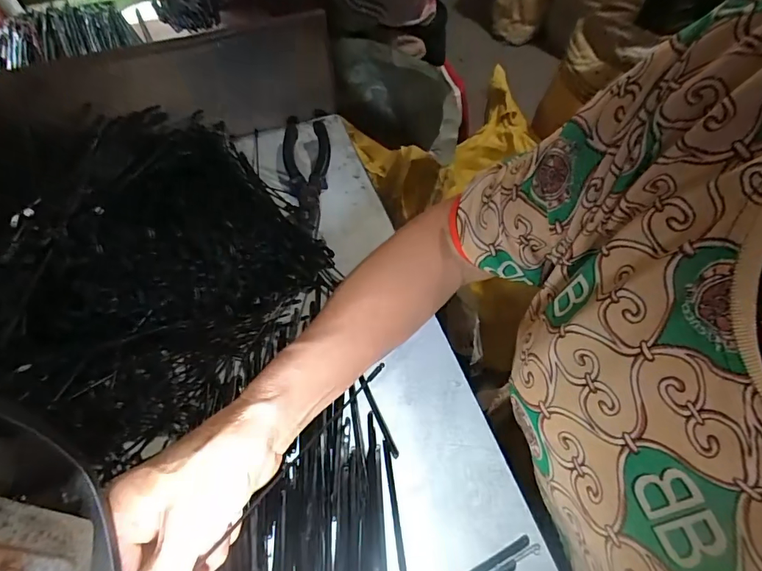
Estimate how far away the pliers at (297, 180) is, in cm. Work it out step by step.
Opposite edges: (314, 121), (314, 237)
Real size across the view ~ 13.0 cm
Size in pixels = 237 - 121 = 116 px
Focal length ~ 440 px
Depth = focal length * real size / size in pixels = 440 * 13.0 / 116 = 49.3 cm
